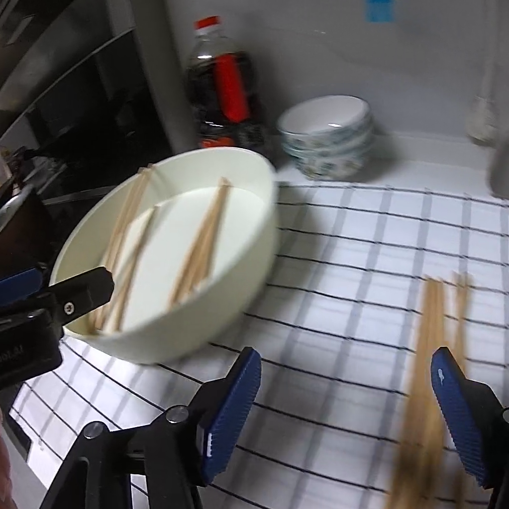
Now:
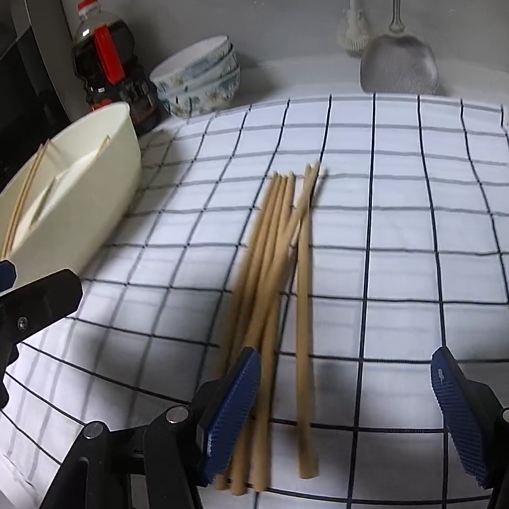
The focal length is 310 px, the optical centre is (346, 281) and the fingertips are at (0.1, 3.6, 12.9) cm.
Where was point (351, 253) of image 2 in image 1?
[495, 368]
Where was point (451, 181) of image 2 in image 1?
out of view
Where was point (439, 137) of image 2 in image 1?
out of view
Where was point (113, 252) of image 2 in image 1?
[255, 324]
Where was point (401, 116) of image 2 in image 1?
out of view
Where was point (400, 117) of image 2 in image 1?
out of view
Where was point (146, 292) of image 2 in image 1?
[311, 380]
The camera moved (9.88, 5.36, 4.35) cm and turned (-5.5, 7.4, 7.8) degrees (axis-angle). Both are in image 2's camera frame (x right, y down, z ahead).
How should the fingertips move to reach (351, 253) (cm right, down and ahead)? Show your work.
In image 1: (495, 368)
Lens distortion: too large to triangulate
Estimated depth: about 20.9 cm
Right of the camera = (x - centre x) * depth / focal length = (351 - 346) * 20.9 / 310 = 0.3 cm
Down from the camera = (y - centre y) * depth / focal length = (253 - 281) * 20.9 / 310 = -1.9 cm
From the fingertips = (right, down, depth) - fingertips = (0.3, -1.9, 20.9) - (0.1, 3.6, 12.9) = (0.2, -5.5, 8.0) cm
Is that point where the fingertips would close? no
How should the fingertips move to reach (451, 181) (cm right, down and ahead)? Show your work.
In image 1: out of view, so can't triangulate
Estimated depth: about 24.4 cm
Right of the camera: about 9.0 cm
Down from the camera: about -8.6 cm
From the fingertips = (right, down, depth) - fingertips = (9.0, -8.6, 24.4) - (0.1, 3.6, 12.9) = (8.9, -12.2, 11.5) cm
Is that point where the fingertips would close? no
